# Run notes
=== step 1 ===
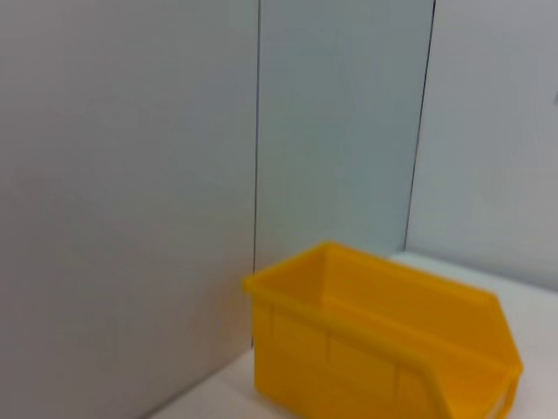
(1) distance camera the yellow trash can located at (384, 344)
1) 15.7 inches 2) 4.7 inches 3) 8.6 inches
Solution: 1)
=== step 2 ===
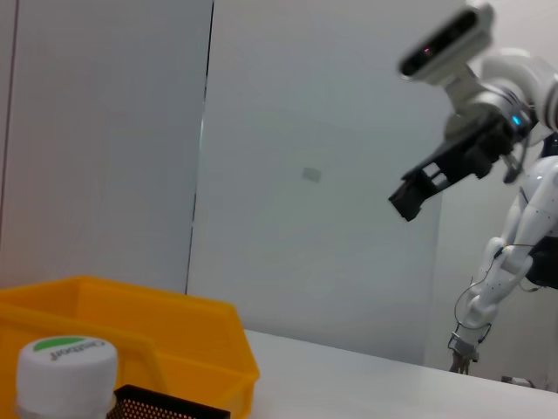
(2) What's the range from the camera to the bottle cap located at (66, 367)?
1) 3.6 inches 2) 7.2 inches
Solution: 2)
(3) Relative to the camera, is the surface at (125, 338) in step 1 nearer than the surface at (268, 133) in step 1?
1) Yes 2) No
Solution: 1)
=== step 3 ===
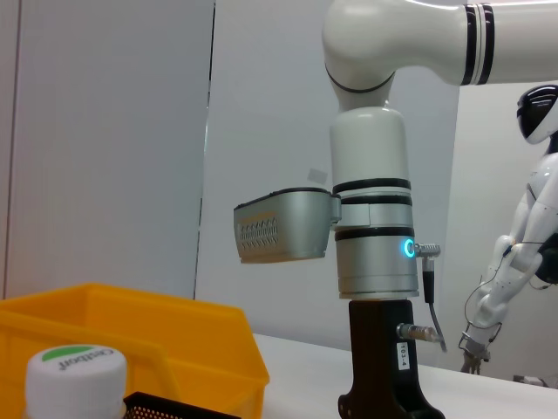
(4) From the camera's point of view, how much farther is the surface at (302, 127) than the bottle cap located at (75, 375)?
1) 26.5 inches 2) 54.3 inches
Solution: 1)
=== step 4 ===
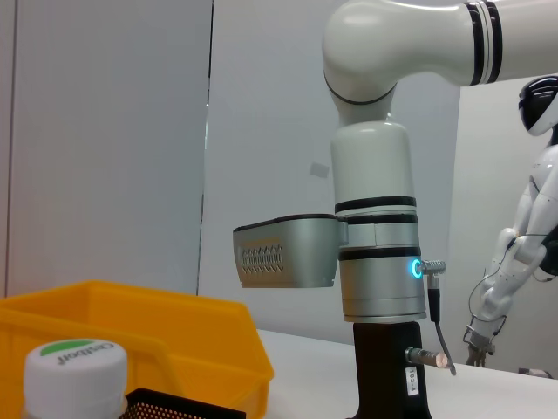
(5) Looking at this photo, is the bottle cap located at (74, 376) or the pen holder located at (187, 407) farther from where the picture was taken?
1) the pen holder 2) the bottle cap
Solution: 1)
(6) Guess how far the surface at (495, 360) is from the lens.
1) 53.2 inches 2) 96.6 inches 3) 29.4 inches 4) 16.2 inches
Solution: 2)
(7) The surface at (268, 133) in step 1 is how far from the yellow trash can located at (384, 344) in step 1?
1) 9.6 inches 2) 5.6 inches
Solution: 1)
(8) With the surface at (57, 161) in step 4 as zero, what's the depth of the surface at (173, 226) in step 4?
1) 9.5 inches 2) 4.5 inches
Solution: 1)
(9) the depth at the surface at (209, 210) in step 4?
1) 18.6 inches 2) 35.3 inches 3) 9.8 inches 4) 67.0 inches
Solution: 2)
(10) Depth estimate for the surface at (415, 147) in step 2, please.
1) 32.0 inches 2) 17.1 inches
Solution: 1)
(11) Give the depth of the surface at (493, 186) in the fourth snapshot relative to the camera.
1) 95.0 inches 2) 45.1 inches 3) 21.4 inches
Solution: 1)
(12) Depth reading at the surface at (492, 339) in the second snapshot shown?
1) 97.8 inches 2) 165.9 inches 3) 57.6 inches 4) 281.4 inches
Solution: 1)
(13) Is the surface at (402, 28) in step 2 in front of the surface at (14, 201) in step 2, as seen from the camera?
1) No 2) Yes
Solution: 1)
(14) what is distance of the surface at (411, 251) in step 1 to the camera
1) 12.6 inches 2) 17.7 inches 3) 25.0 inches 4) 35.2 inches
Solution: 4)
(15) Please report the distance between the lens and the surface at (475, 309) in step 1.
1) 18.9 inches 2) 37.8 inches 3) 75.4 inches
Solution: 1)
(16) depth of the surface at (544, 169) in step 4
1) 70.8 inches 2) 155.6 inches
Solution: 1)
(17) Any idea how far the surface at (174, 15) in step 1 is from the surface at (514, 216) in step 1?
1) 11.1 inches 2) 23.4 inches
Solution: 2)
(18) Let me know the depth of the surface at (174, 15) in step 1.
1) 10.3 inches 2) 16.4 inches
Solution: 2)
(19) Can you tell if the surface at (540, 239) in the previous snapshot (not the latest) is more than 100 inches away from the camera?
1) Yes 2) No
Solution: 2)
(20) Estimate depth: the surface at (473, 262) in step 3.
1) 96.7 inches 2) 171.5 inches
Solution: 1)
